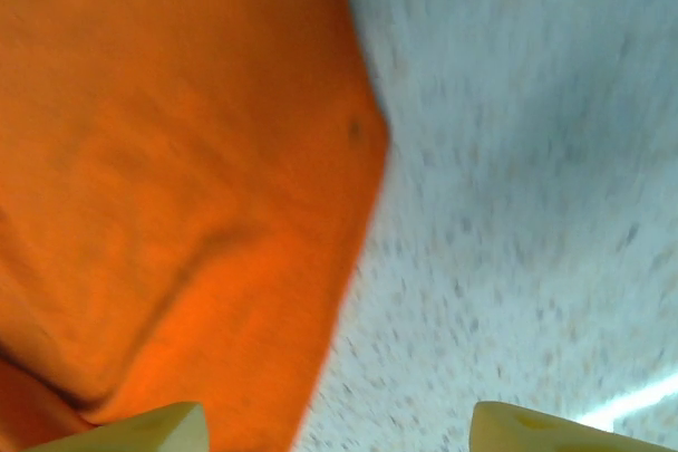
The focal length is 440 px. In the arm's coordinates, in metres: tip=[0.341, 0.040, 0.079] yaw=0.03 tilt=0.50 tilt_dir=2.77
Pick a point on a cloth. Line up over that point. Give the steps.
Cloth: pixel (180, 145)
Spot straight below the gripper: (426, 313)
Offset right in the image ~ -0.103 m
Offset up in the image ~ 0.057 m
Image right, in the arm's axes = (cos(yaw), sin(yaw)) = (cos(0.03), sin(0.03)) = (1.000, 0.030)
Image up, in the arm's axes = (-sin(yaw), cos(yaw)) = (-0.030, 1.000)
Move = offset right * image right + offset up * image up = -0.103 * (1.000, 0.030) + 0.057 * (-0.030, 1.000) = (-0.105, 0.054) m
New position = tip + move = (0.341, 0.040) + (-0.105, 0.054) = (0.236, 0.094) m
Length of the move = sqrt((-0.105)**2 + 0.054**2) = 0.118 m
Already lined up (within 0.02 m)? 0.118 >= 0.02, so no
